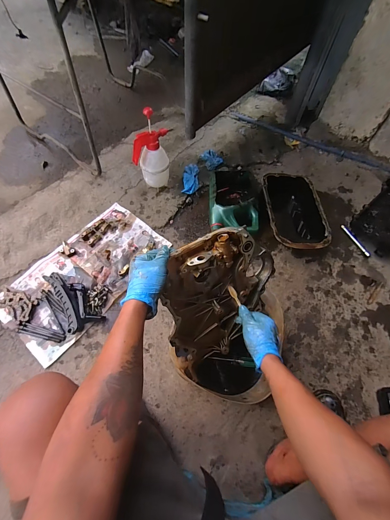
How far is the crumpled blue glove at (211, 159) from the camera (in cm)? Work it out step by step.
Edges: (206, 150), (217, 168)
True size: about 10.2 cm
Size in pixels = sqrt((217 - 206)^2 + (168 - 150)^2) = 21 px
Focal length: about 250 px
Distance = focal length * true size / size in pixels = 250 * 10.2 / 21 = 121.4 cm
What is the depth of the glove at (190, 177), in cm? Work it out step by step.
Edges: (192, 164), (190, 195)
True size: about 14.2 cm
Size in pixels = sqrt((192 - 190)^2 + (195 - 164)^2) = 31 px
Distance = focal length * true size / size in pixels = 250 * 14.2 / 31 = 114.5 cm
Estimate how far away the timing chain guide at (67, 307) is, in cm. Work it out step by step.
Edges: (52, 273), (78, 332)
True size: about 21.6 cm
Size in pixels = sqrt((78 - 52)^2 + (332 - 273)^2) = 64 px
Distance = focal length * true size / size in pixels = 250 * 21.6 / 64 = 84.4 cm
